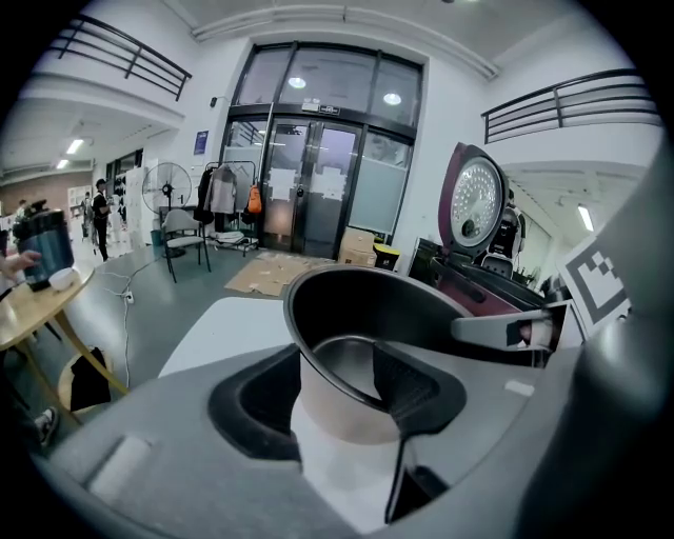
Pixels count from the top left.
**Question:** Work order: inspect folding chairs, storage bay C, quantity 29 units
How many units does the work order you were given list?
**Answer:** 29 units

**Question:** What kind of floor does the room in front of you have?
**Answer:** A smooth grey floor.

**Question:** Quick one: the point at (450, 273) nearer the lens than the point at (264, 180)? True or false?
**Answer:** true

**Question:** Estimate depth: the point at (396, 161). Measure in m. Digits only.
**Answer:** 2.41

**Question:** Say the depth of the point seen at (369, 306). Measure in m. Digits only.
**Answer:** 0.19

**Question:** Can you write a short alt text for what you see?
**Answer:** A gripper holds a dark-lined cooking pot in a large indoor room with tall glass doors.

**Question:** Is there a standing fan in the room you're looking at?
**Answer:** Yes, there is.

**Question:** Kindly provide the distance between the point at (239, 218) and the point at (450, 273). Measure in m. Digits only.
**Answer:** 3.33

